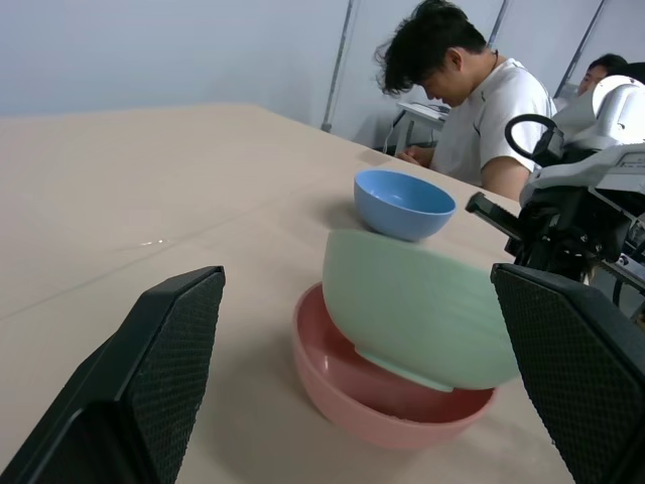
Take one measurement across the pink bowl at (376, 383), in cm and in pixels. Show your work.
Physical span ≈ 10.5 cm
Edges: (293, 333), (459, 433)
Span in pixels = √((459 - 293)² + (433 - 333)²) = 194 px
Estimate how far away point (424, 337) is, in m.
0.196
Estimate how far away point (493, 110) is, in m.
0.911
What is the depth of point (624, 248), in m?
0.235
